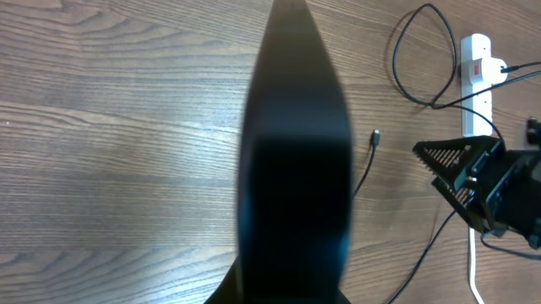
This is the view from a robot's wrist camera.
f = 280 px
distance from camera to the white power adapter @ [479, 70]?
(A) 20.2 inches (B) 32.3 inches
A
